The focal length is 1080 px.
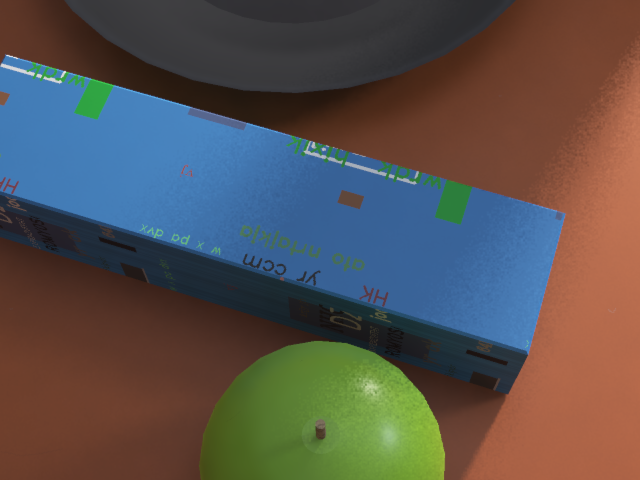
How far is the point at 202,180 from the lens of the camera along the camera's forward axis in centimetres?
32.8

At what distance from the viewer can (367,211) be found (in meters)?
0.32

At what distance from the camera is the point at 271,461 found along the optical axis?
271mm

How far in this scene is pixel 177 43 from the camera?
376 mm

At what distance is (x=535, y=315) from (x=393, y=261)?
43 millimetres

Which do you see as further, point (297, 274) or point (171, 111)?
point (171, 111)

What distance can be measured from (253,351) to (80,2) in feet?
0.45

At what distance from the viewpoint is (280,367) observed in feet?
0.94

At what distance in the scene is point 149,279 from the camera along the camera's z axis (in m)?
0.35

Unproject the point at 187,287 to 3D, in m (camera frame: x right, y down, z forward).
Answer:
(-0.043, 0.015, 0.347)

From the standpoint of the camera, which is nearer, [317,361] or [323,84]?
[317,361]

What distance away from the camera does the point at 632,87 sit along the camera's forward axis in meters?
0.39

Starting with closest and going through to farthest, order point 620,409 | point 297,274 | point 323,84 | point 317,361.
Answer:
point 317,361 → point 297,274 → point 620,409 → point 323,84

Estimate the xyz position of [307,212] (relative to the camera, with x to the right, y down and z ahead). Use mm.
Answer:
(-4, -8, 323)

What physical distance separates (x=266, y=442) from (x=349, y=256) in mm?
67

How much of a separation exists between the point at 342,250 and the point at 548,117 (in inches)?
4.28

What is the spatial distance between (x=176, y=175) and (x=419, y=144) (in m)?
0.09

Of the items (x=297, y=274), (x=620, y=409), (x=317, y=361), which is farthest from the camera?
(x=620, y=409)

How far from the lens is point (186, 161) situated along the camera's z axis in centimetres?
33.0

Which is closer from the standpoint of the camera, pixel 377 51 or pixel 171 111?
pixel 171 111

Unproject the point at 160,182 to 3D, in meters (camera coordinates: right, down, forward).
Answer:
(-0.048, -0.017, 0.327)

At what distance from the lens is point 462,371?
0.33 meters

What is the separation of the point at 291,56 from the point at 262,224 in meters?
0.08
